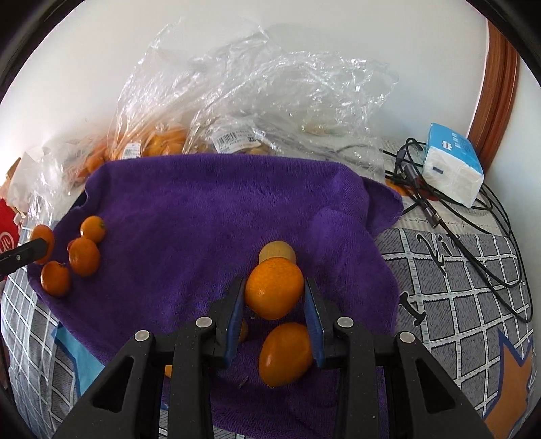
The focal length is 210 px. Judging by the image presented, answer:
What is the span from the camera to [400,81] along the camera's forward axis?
0.749 ft

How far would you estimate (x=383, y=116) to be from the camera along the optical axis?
28.1 centimetres

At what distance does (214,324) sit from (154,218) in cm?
16.2

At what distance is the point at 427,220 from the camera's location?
0.590ft

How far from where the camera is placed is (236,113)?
0.758ft

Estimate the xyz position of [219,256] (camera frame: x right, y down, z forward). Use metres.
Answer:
(-0.044, 0.021, 0.160)

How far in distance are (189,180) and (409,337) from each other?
0.764ft

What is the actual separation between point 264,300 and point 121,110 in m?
0.39

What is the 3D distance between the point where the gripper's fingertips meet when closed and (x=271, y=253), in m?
0.02

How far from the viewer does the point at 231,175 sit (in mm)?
202

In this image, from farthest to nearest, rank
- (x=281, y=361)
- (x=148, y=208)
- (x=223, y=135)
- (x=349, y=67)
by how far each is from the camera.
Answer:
(x=223, y=135) > (x=148, y=208) > (x=349, y=67) > (x=281, y=361)

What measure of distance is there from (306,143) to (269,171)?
70 mm

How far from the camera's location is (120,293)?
14.0 cm

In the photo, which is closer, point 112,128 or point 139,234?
point 139,234

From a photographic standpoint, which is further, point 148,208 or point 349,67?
point 148,208

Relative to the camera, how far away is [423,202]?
0.19 metres

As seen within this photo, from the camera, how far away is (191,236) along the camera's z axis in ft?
0.57

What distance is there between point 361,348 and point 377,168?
0.697 ft

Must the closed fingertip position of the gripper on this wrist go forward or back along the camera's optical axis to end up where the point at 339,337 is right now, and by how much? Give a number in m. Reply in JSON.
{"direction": "back", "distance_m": 0.058}

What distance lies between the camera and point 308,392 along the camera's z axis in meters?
0.09

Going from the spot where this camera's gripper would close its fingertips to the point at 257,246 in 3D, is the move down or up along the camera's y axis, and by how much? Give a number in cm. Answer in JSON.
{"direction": "up", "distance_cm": 2.4}

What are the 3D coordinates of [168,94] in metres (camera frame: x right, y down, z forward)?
(-0.164, -0.211, 0.241)

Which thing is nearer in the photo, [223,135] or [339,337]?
[339,337]

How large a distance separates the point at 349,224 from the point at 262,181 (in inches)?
3.88

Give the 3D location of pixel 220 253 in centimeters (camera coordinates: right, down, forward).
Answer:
(-4.3, 1.9, 16.2)

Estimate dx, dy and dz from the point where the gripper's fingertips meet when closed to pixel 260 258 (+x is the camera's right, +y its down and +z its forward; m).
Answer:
(-0.011, -0.017, 0.013)

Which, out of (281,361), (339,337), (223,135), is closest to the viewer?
(339,337)
